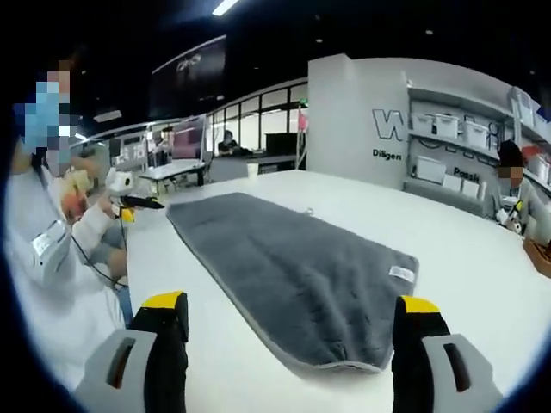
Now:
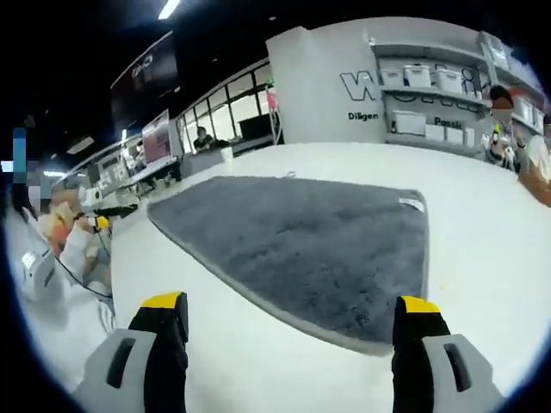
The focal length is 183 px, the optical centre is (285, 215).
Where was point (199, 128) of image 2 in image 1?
[226, 131]
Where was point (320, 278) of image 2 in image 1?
[314, 319]
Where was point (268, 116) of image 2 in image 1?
[295, 136]
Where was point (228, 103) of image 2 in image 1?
[259, 113]
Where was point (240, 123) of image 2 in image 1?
[267, 135]
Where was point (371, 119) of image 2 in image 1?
[394, 159]
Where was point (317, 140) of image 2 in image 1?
[337, 170]
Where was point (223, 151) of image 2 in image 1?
[249, 165]
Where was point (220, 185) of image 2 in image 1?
[241, 203]
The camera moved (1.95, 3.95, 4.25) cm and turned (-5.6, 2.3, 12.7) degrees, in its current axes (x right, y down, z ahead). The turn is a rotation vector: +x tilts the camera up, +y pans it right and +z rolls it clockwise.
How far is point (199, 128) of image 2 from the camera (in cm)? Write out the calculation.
Match in image 1: (226, 131)
Lens distortion: too large to triangulate
Depth ~ 310.7 cm
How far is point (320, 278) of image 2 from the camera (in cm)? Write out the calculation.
Match in image 1: (314, 319)
Lens distortion: too large to triangulate
Depth ~ 18.1 cm
